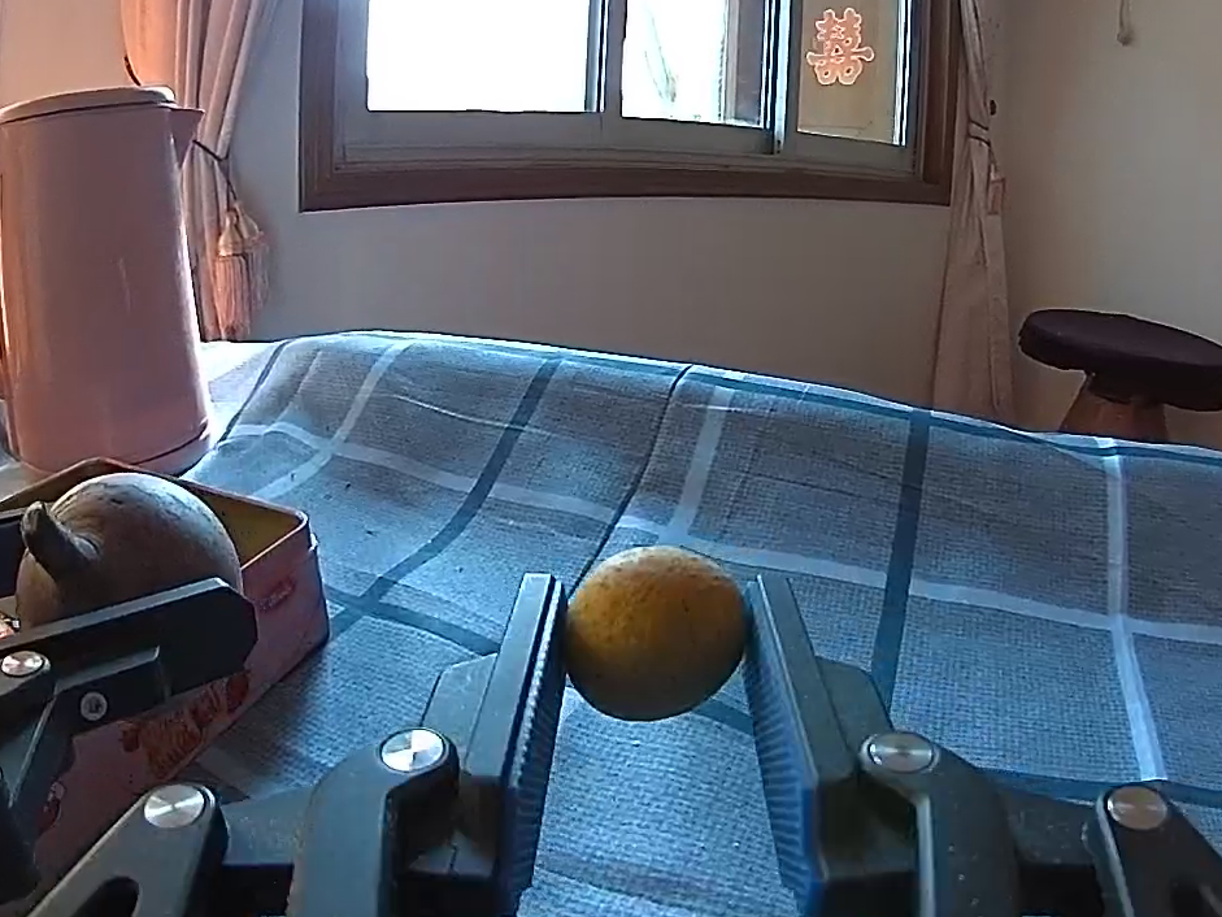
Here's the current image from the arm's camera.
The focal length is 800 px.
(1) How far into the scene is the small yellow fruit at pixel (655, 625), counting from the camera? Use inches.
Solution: The depth is 4.1 inches.
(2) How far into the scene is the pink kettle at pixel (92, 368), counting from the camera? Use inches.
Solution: The depth is 14.8 inches.
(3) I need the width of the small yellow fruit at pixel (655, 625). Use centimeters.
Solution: roughly 2.5 centimeters
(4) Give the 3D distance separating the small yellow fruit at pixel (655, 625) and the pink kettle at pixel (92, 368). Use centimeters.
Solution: Around 42.0 centimeters.
